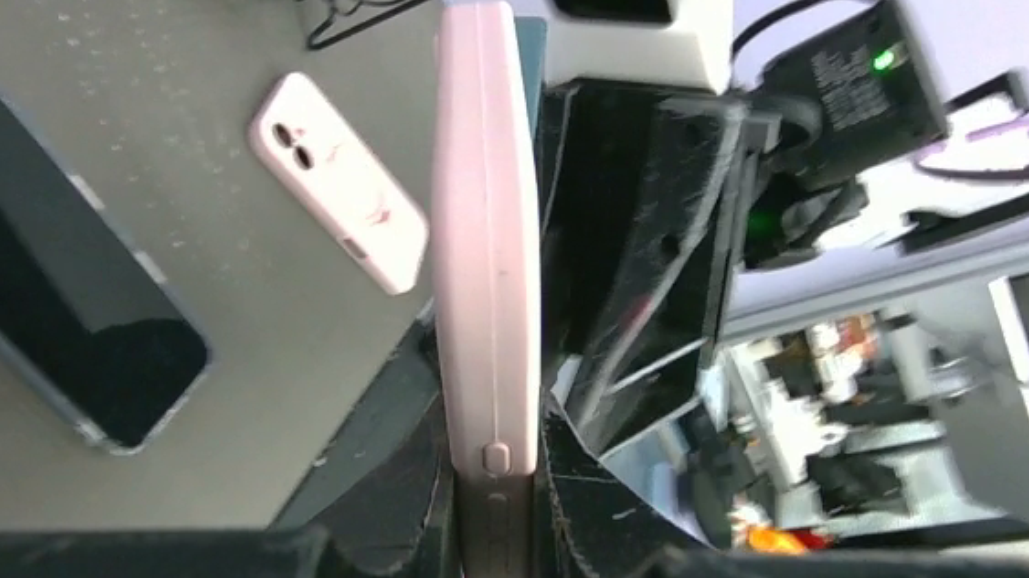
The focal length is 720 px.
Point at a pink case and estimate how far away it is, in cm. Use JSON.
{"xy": [485, 214], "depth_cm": 7.8}
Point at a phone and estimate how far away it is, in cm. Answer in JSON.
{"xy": [4, 236], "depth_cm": 26.9}
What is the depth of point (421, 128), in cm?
59.4
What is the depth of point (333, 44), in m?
0.512
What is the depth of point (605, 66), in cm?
23.1
